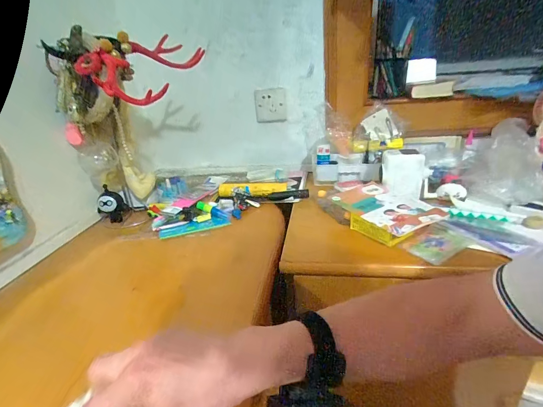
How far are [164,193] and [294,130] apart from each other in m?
0.410

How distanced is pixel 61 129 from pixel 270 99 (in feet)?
1.674

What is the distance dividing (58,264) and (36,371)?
21.3 cm

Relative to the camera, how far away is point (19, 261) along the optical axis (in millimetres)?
545

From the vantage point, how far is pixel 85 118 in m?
0.599

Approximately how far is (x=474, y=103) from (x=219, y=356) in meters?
0.851

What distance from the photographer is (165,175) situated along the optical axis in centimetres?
76.9

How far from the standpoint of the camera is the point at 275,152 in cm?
101.7

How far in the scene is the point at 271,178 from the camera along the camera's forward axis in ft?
2.684

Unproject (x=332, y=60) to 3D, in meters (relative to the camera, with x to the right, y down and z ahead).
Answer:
(0.153, -0.359, 0.757)

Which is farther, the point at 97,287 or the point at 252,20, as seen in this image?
the point at 252,20

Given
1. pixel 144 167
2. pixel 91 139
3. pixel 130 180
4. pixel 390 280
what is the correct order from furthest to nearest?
1. pixel 144 167
2. pixel 130 180
3. pixel 91 139
4. pixel 390 280

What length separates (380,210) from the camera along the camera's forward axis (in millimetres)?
555

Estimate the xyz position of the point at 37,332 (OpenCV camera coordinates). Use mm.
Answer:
(-324, 180, 417)

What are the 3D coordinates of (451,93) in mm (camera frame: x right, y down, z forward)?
(464, -284, 773)

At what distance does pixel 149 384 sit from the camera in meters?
0.221

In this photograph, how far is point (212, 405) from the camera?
227mm

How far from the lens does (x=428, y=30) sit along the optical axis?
77.3 cm

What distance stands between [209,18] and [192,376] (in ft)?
2.966

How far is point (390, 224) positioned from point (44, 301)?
1.850 ft

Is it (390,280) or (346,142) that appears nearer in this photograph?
(390,280)

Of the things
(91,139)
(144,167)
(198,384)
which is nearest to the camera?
(198,384)
